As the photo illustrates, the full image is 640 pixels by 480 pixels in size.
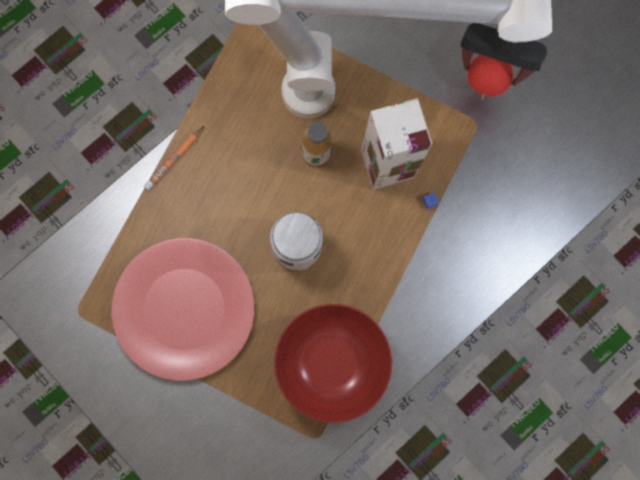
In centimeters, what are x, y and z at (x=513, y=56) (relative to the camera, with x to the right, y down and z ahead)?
(27.5, -26.1, 136.0)

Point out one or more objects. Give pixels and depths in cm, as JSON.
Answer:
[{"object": "jar", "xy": [296, 241], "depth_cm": 145.3}, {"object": "bottle", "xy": [316, 145], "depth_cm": 147.2}]

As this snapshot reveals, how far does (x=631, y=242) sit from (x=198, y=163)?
3.778 ft

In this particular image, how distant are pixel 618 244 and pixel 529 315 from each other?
273mm

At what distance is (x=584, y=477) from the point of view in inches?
84.97

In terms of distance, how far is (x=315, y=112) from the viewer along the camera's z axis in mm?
1568

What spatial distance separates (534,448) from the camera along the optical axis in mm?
2166

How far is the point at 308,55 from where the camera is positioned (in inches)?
53.99

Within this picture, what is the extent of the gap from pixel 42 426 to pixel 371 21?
1185 mm

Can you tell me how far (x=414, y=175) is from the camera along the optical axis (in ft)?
5.128

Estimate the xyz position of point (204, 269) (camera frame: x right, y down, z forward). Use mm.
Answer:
(-187, 48, 1548)

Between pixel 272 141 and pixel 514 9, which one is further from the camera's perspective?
pixel 272 141

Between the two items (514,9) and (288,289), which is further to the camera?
(288,289)

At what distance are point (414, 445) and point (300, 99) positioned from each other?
94.8 centimetres

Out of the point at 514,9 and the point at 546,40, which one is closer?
the point at 514,9

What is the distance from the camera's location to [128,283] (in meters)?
1.536

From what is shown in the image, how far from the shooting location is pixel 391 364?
1.475 meters

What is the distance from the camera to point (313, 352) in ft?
5.030
